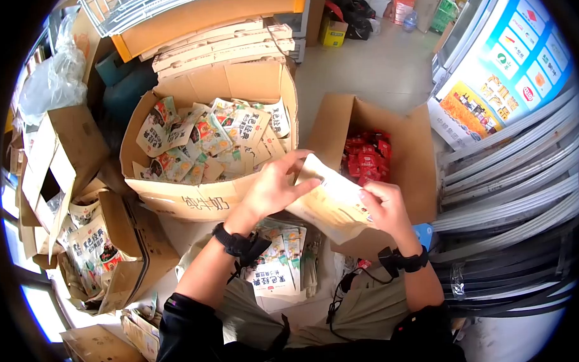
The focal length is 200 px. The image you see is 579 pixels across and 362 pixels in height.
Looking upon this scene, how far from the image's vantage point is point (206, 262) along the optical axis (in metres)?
0.263

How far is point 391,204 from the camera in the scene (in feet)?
0.948

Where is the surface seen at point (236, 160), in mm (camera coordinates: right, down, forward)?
(-200, -78, 719)

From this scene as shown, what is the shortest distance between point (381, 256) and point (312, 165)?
0.232 m

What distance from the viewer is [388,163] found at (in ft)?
2.824

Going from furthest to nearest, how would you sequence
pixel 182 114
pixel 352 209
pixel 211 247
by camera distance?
pixel 182 114, pixel 352 209, pixel 211 247

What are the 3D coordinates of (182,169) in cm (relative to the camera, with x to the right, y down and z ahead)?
(-39.7, -4.1, 64.2)

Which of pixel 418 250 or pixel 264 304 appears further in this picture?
pixel 264 304

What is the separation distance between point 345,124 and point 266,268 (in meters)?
0.670

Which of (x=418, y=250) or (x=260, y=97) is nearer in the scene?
(x=418, y=250)

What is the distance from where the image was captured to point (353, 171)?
78.7 centimetres

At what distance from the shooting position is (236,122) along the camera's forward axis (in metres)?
0.771

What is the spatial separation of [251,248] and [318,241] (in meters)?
0.565

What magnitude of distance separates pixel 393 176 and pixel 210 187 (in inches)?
28.92

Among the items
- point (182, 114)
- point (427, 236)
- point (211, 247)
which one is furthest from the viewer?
point (182, 114)

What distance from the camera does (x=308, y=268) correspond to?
77.4cm

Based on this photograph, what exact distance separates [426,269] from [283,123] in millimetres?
730

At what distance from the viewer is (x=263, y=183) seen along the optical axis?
0.302m

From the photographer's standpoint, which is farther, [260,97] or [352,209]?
[260,97]

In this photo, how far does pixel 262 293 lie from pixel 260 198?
63.0 cm

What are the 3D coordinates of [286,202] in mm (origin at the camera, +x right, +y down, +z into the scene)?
(-5, 33, 302)

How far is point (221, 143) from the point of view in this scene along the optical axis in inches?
28.60

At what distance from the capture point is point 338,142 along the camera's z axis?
705 millimetres
